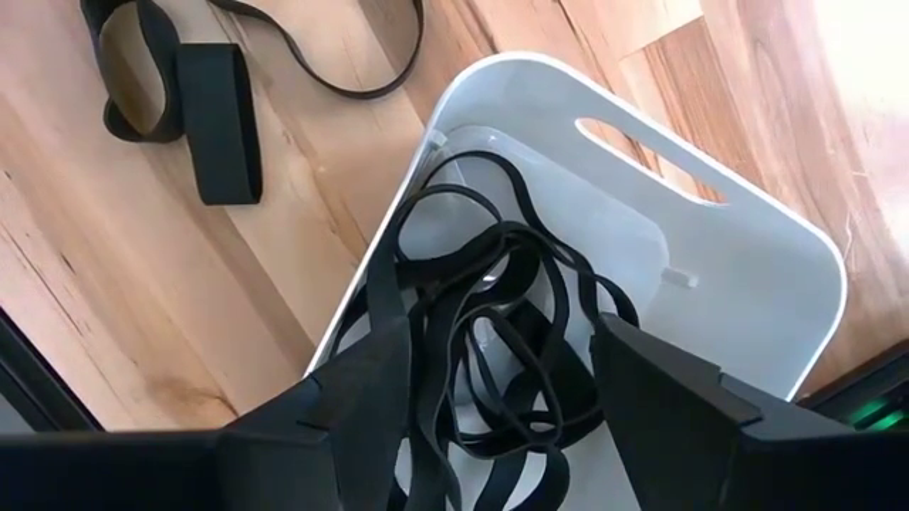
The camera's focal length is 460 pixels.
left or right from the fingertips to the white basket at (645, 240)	right
